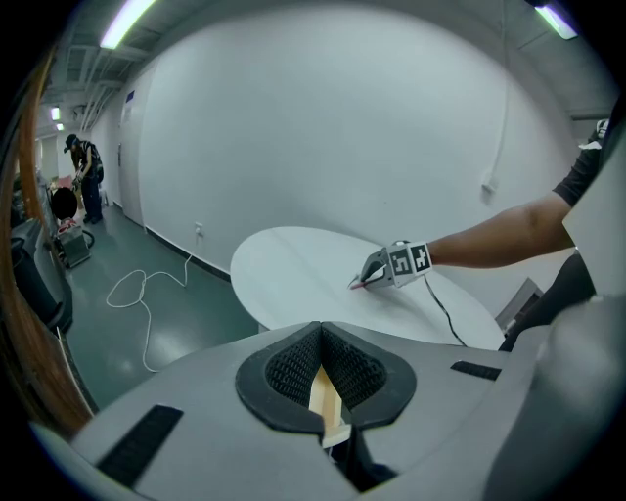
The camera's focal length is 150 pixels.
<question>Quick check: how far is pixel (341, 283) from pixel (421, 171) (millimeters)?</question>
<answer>674 millimeters</answer>
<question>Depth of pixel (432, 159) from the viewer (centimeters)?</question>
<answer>54.6 centimeters</answer>
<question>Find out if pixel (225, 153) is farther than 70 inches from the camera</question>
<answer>no</answer>
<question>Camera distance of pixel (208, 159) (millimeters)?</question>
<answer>783 millimeters</answer>
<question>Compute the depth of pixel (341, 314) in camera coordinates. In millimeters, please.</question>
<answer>317 millimeters</answer>
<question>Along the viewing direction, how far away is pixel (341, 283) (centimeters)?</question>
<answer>41.6 centimeters</answer>
